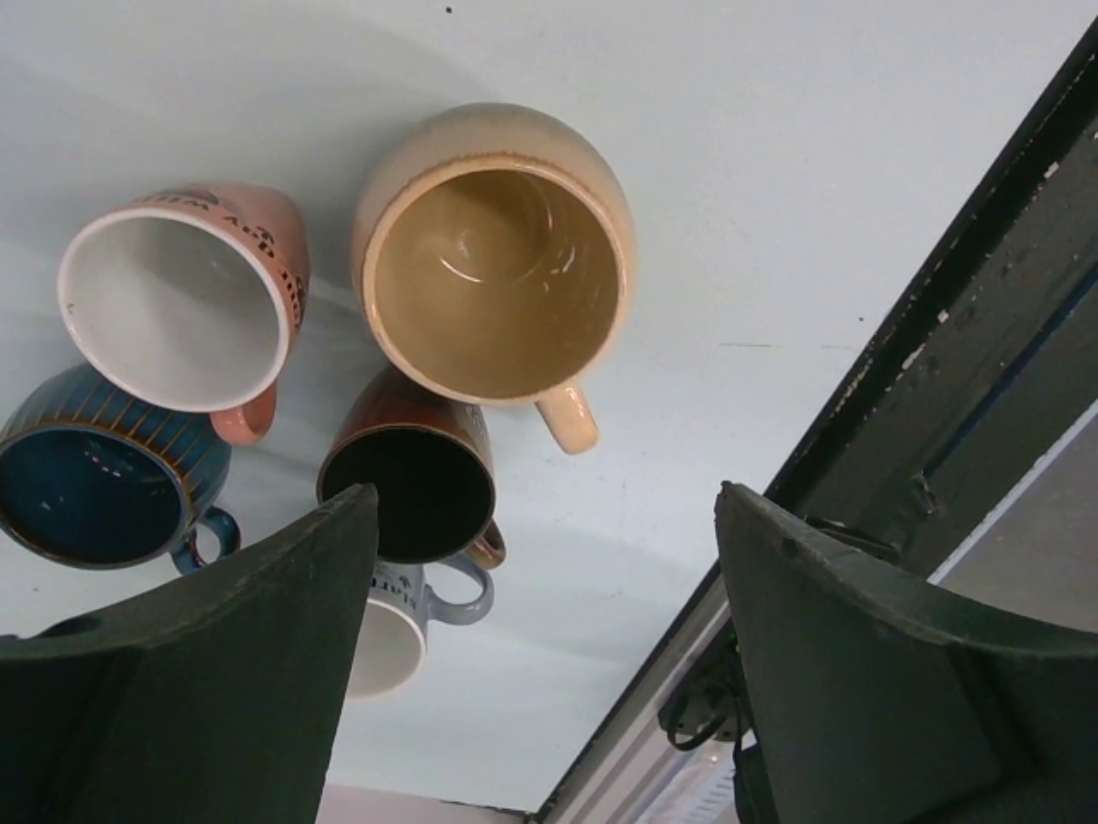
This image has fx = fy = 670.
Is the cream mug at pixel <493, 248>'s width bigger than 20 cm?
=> no
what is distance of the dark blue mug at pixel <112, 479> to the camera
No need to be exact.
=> Around 32 cm.
